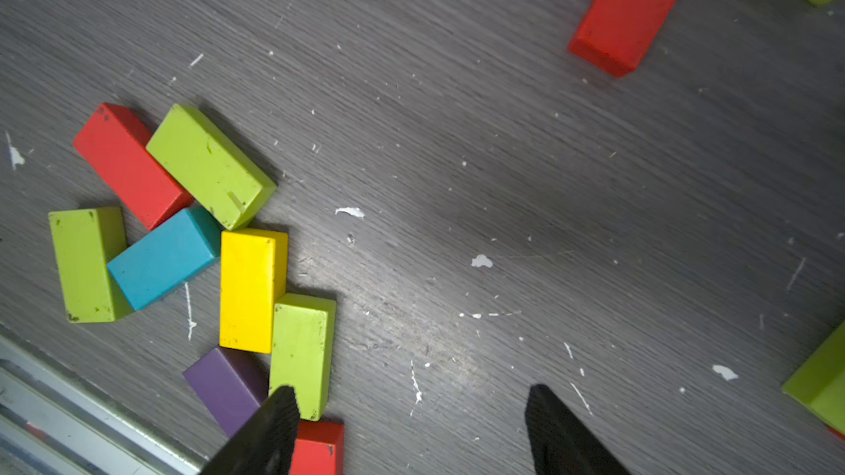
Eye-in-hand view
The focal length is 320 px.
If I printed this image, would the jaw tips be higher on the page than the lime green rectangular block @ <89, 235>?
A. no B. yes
A
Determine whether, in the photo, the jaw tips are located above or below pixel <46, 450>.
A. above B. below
A
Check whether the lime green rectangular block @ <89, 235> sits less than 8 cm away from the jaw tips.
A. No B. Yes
A
